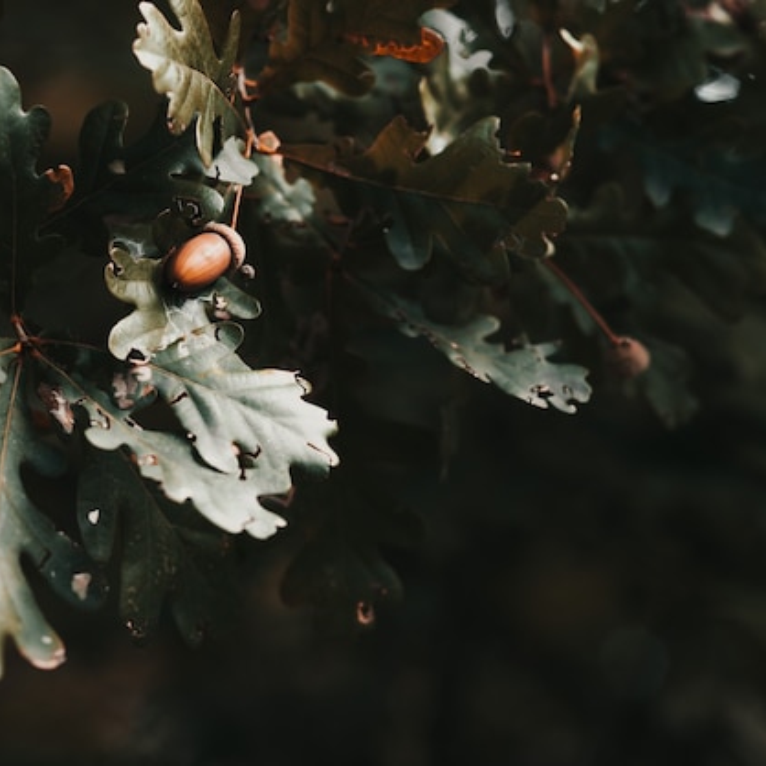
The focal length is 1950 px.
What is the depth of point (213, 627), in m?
0.646
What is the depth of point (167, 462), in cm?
58.2
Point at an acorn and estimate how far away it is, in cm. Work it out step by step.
Pixel: (204, 259)
Edge pixels: (167, 283), (240, 235)
Apparent size = √((240 − 167)² + (283 − 235)²) = 87 px
True size ≈ 2.7 cm
Depth = focal length × true size / apparent size = 1950 × 2.7 / 87 = 60.5 cm
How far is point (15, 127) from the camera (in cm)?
59.5
